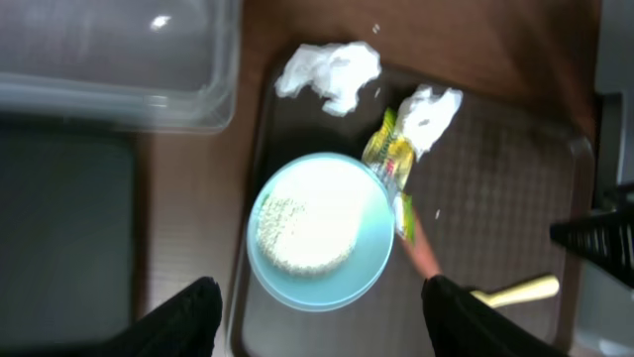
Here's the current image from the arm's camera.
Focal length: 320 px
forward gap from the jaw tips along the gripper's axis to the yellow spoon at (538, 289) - 210 mm
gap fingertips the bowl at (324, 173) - 187 mm
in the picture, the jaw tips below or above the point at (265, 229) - below
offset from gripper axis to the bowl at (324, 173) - 5 mm to the right and 45 mm down
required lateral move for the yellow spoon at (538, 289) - right
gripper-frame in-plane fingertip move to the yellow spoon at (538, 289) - 258 mm to the right and 208 mm down
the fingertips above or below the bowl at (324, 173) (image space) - below
